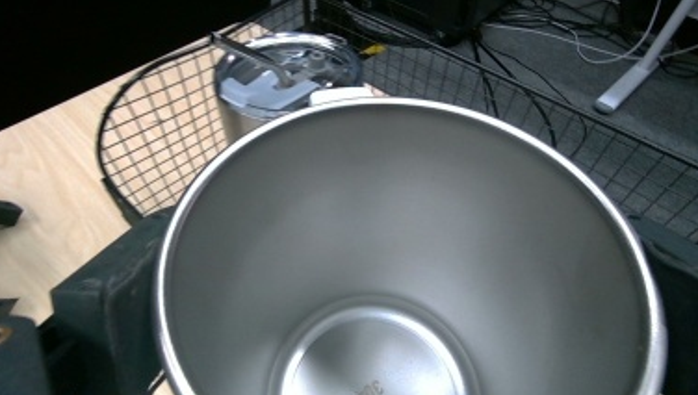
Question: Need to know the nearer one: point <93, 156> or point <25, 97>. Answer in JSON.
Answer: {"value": "point <93, 156>"}

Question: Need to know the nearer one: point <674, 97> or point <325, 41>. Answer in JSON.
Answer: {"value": "point <325, 41>"}

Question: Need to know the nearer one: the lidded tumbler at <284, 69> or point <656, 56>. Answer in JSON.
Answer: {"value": "lidded tumbler at <284, 69>"}

